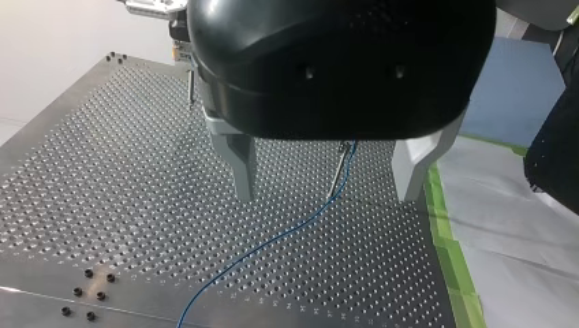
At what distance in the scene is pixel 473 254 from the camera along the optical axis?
2.481 ft

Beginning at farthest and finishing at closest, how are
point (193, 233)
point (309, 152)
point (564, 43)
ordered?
point (564, 43) > point (309, 152) > point (193, 233)

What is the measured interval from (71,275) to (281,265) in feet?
0.958

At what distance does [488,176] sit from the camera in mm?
1000

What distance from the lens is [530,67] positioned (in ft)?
4.474

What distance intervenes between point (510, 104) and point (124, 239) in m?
1.155

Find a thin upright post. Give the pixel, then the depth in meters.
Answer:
(339, 170), 0.748 meters

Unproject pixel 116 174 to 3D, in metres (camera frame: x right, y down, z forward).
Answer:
(-0.311, -0.005, 0.729)

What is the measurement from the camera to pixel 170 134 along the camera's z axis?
85.3 centimetres

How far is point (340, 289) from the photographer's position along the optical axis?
632mm

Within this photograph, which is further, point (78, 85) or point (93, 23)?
point (93, 23)

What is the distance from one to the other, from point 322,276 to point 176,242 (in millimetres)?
231

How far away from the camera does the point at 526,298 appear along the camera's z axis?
700 millimetres

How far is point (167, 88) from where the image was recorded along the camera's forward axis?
998 mm

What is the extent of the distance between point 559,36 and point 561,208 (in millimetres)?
751

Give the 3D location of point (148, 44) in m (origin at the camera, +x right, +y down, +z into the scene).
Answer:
(-0.540, -0.490, 1.541)

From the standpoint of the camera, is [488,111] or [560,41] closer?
[488,111]

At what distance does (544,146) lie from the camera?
100.9 cm
